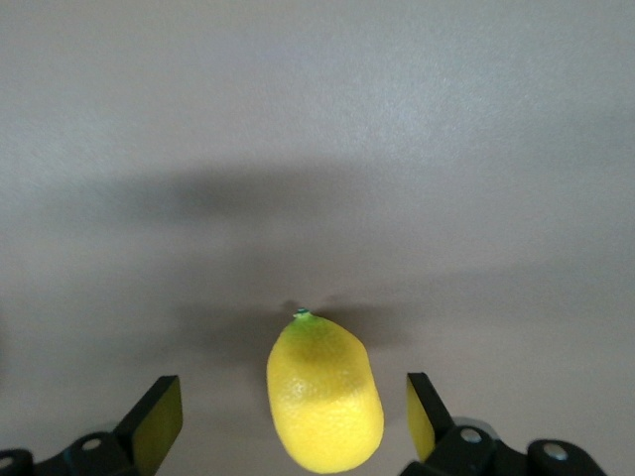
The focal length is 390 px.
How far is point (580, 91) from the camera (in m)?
0.202
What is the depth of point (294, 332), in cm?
20.7
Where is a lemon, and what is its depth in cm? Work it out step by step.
Position in the image: (327, 414)
Edge pixels: (269, 403), (372, 377)
Apparent size = sqrt((372 - 269)^2 + (403 - 377)^2) = 106 px
True size ≈ 5.5 cm
Depth = focal length * true size / apparent size = 390 * 5.5 / 106 = 20.2 cm
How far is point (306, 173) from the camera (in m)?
0.215
